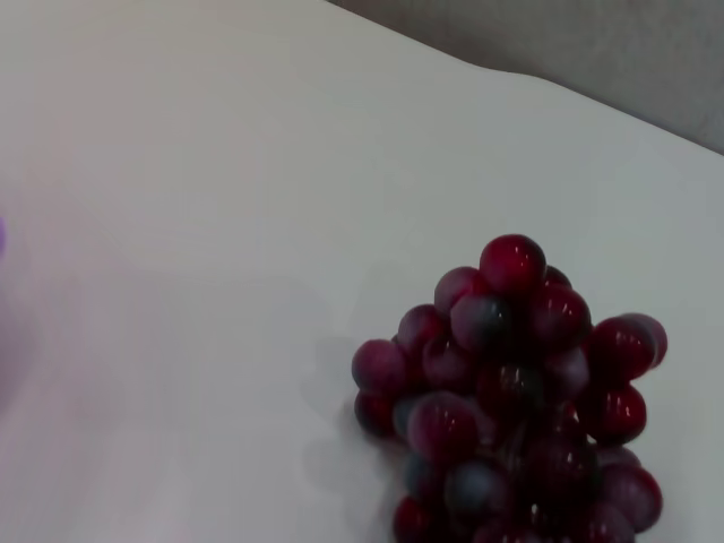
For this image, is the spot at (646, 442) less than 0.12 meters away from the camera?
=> no
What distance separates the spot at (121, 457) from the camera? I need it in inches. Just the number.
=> 8
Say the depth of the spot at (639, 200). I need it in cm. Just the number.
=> 39
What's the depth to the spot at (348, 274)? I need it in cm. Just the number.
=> 29
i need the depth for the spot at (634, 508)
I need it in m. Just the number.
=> 0.19
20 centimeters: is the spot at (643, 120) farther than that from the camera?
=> yes
